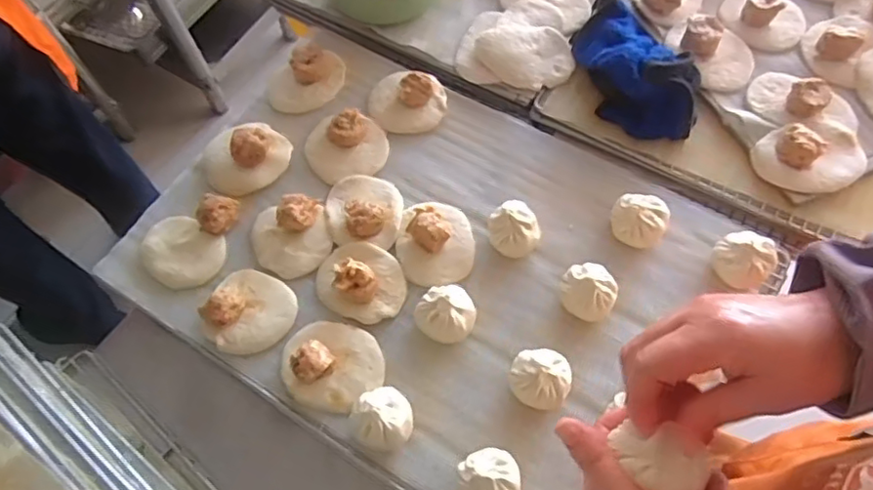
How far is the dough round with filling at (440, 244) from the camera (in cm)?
61.5
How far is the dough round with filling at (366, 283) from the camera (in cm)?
59.8
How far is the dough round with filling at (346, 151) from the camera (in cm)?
67.1
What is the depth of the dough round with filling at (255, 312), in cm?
58.7
